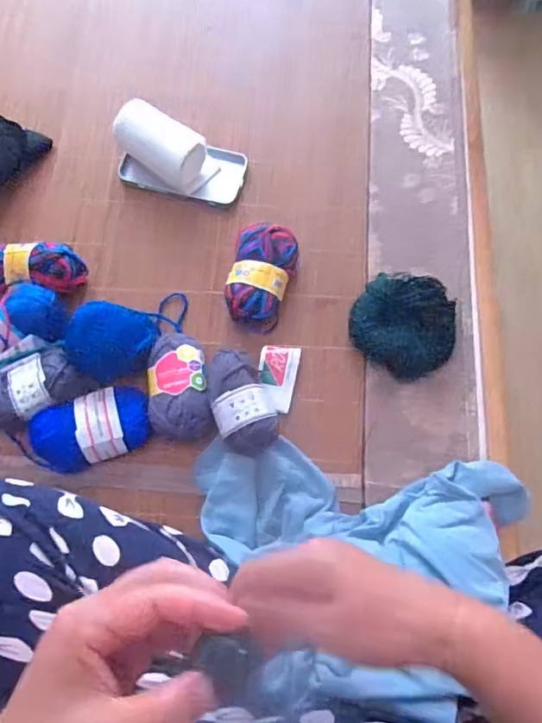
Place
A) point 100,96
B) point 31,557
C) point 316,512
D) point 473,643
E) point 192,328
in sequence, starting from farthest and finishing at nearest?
point 100,96, point 192,328, point 316,512, point 31,557, point 473,643

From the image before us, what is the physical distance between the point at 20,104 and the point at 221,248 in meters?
0.355

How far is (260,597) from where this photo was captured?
303 mm

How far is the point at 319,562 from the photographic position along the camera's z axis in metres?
0.299

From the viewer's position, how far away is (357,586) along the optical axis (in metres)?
0.285

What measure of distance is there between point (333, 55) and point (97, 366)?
0.523 meters

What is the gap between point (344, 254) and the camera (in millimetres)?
623

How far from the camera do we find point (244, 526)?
20.16 inches

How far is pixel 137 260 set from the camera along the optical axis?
62.8cm

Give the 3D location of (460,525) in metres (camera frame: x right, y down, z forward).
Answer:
(0.166, 0.144, 0.470)

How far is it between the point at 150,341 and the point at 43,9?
57.2cm

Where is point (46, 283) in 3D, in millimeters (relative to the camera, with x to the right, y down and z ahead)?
(-241, -84, 574)

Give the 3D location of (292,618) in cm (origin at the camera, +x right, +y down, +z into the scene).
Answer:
(1.2, 14.0, 29.1)

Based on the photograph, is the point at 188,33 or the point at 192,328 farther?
the point at 188,33

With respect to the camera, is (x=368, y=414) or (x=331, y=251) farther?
(x=331, y=251)

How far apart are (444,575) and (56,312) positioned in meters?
0.460

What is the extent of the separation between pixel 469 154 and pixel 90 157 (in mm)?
473

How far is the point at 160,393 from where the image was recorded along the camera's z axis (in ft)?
1.756

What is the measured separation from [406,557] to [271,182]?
0.450 meters

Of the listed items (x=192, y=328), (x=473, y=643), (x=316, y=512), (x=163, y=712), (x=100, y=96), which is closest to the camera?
(x=163, y=712)

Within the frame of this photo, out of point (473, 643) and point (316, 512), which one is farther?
point (316, 512)

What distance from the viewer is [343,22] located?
73.8 cm

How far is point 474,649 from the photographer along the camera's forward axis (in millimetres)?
280
